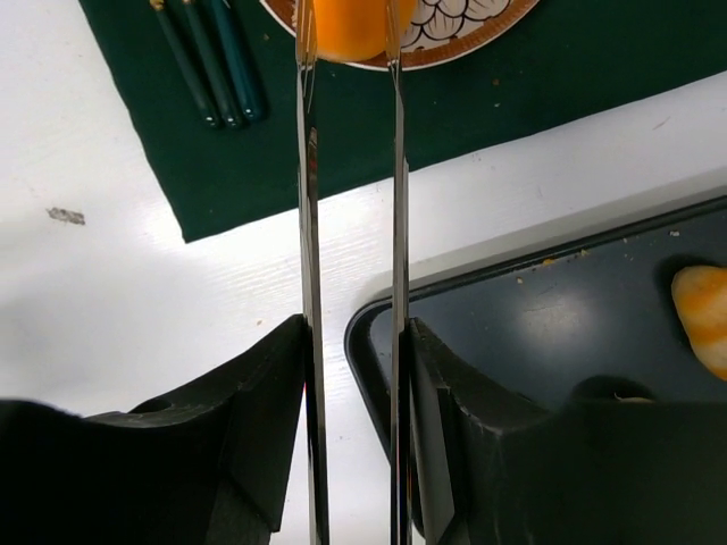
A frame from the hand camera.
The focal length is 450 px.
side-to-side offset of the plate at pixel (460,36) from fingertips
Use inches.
2.2 in right.
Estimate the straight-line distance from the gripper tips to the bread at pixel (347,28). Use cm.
16.2 cm, roughly.
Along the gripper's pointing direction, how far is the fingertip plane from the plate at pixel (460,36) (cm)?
19.1 cm ahead.
